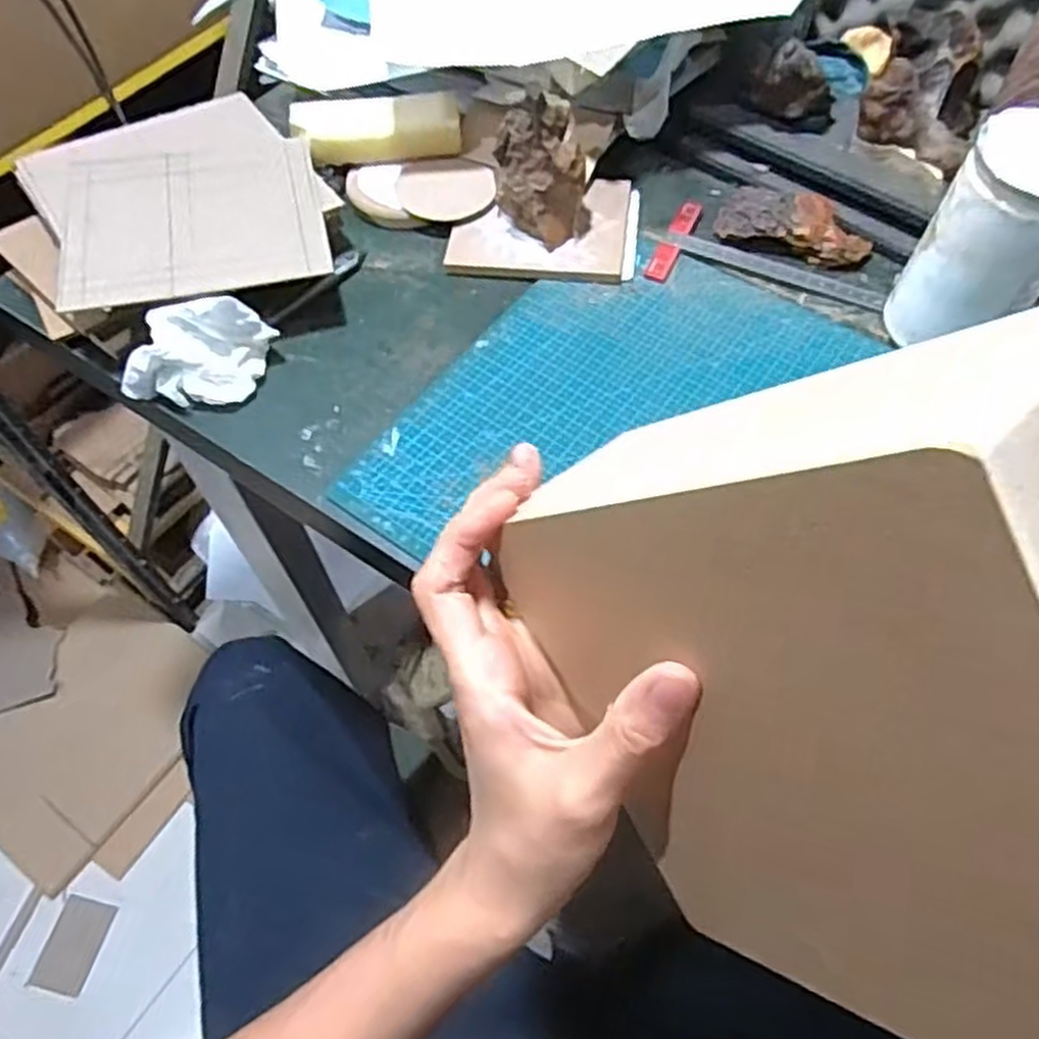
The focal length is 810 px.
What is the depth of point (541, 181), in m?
0.513
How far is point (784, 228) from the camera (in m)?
0.550
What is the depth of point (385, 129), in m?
0.593
